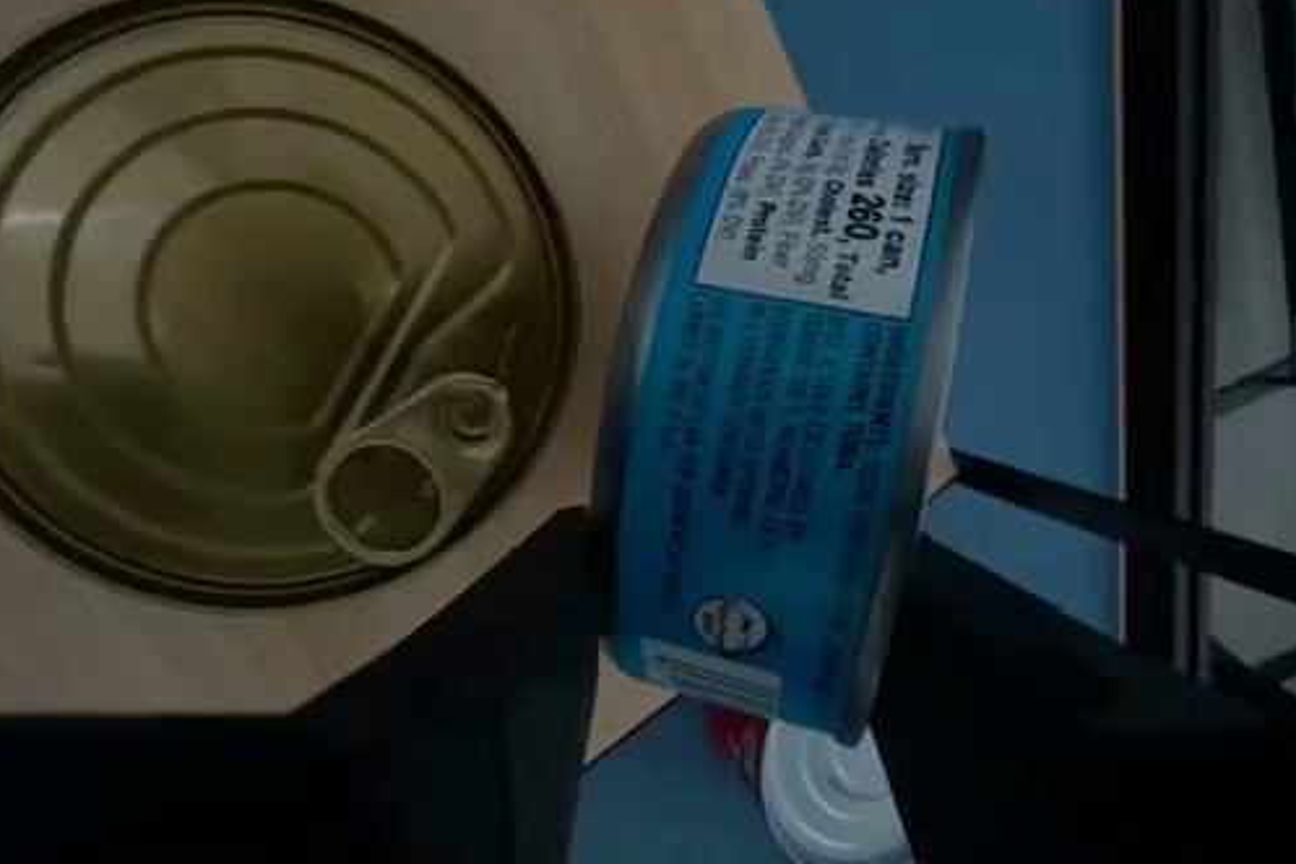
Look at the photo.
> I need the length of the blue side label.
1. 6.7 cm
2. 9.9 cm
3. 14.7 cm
1.
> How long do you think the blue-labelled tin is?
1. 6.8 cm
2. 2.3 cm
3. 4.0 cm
1.
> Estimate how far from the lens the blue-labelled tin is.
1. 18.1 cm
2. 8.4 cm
2.
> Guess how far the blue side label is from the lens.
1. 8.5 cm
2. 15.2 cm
1.
